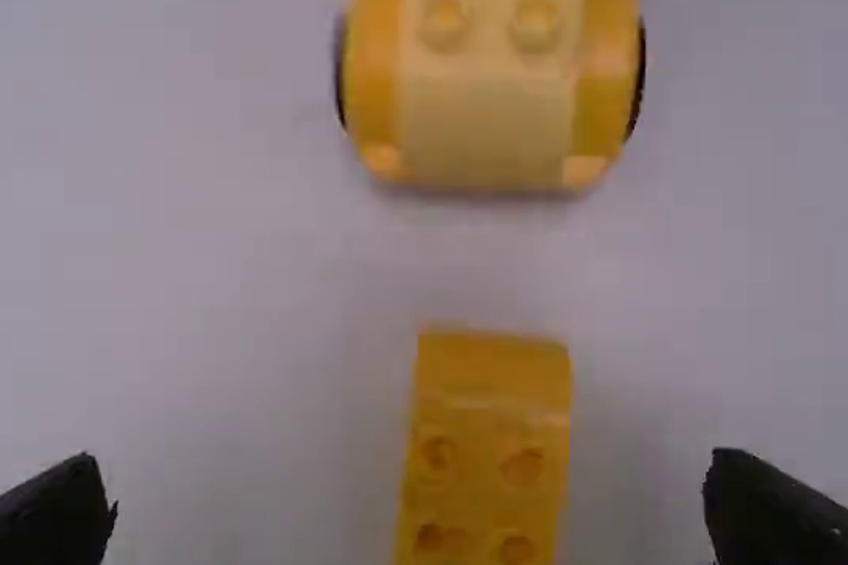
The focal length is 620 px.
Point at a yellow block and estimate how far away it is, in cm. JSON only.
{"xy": [483, 485], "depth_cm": 11.8}
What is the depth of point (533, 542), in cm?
11.7
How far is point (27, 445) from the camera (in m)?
0.15
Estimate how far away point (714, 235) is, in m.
0.14
